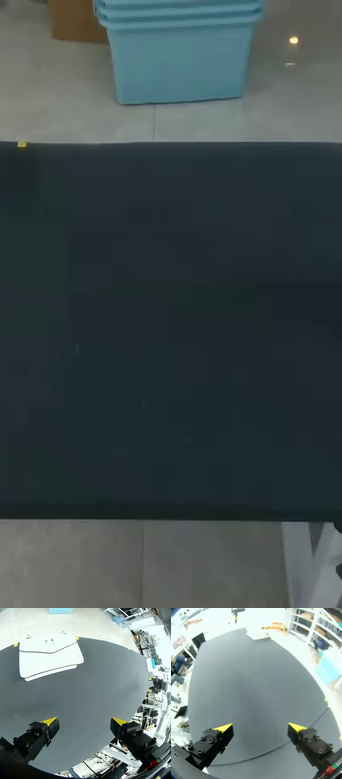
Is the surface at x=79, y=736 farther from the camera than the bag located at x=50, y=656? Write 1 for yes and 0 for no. 1
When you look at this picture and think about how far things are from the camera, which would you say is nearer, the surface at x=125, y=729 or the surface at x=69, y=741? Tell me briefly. Going with the surface at x=125, y=729.
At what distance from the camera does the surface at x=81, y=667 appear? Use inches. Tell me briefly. I'd estimate 12.2in.
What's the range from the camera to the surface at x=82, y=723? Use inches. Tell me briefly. I'd say 12.9in.
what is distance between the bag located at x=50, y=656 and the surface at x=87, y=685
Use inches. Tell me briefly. I'd say 7.8in.
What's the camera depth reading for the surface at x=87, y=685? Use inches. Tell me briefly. I'd say 13.0in.
